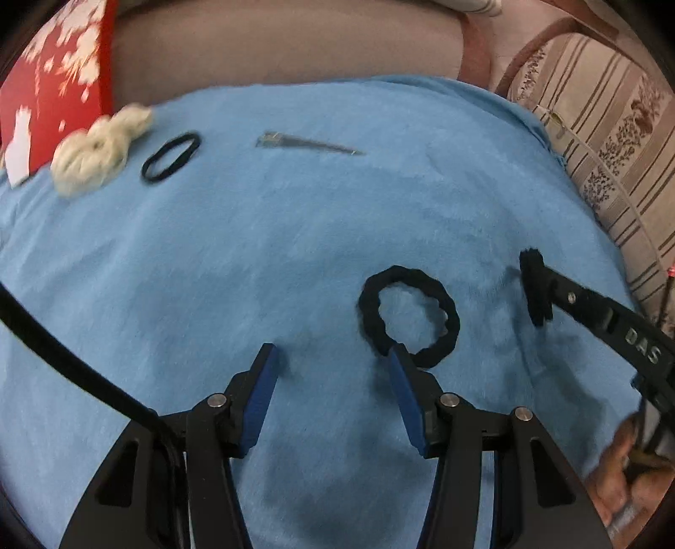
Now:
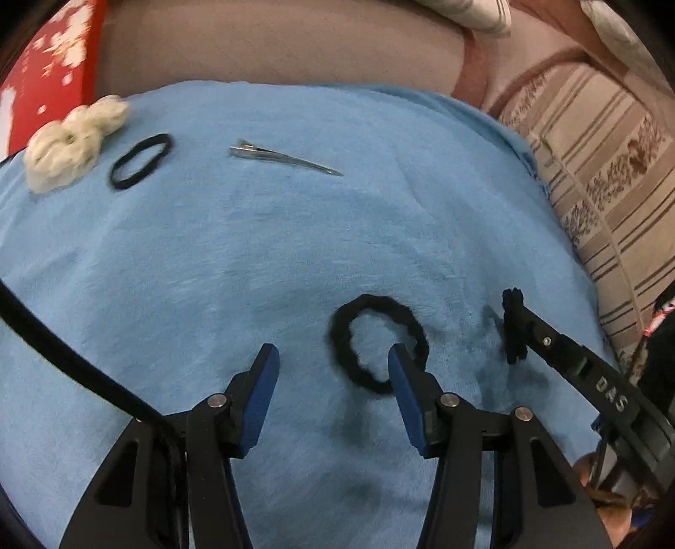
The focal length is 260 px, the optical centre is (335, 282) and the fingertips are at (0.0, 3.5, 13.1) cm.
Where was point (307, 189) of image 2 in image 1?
[333, 169]
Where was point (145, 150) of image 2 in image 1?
[175, 147]
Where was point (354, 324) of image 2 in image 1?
[384, 293]
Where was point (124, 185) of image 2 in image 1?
[157, 179]
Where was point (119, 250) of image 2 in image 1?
[155, 235]
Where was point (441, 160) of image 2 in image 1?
[457, 136]
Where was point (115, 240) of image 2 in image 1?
[151, 228]
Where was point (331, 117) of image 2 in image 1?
[347, 105]
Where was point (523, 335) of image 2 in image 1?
[547, 295]
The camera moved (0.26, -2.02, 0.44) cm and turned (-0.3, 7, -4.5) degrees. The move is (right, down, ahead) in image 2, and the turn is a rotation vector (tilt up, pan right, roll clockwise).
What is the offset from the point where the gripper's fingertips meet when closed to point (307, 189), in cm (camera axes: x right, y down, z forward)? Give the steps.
Same point in image 1: (333, 169)
Lens distortion: too large to triangulate
Estimated depth ≈ 16.9 cm
Right of the camera ≈ -1.9 cm
Down from the camera ≈ -6.4 cm
Offset = (right, down, depth) - fingertips = (-1.9, -6.4, 16.9) - (0.0, 3.5, 13.1) = (-1.9, -9.9, 3.8) cm
If I closed now, would that point be between the fingertips? no
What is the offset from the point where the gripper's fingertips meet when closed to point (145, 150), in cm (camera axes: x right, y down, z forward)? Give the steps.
Same point in image 1: (175, 147)
Lens distortion: too large to triangulate
Estimated depth ≈ 14.2 cm
Right of the camera ≈ -14.8 cm
Down from the camera ≈ -10.3 cm
Offset = (right, down, depth) - fingertips = (-14.8, -10.3, 14.2) - (0.0, 3.5, 13.1) = (-14.8, -13.8, 1.1) cm
If I closed now, would that point be between the fingertips? no
